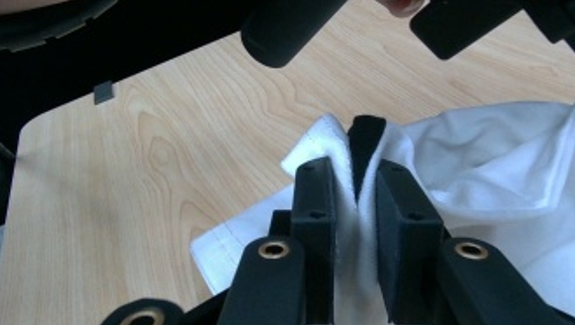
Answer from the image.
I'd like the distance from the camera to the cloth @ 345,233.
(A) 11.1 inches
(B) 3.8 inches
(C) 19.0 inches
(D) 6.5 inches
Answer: B
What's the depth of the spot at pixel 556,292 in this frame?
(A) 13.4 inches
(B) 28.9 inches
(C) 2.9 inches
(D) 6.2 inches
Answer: D
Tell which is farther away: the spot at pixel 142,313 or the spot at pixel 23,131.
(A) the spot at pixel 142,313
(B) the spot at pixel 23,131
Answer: B
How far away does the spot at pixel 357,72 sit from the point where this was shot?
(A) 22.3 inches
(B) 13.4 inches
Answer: B
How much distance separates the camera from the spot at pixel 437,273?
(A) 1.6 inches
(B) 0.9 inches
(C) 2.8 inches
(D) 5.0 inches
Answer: C
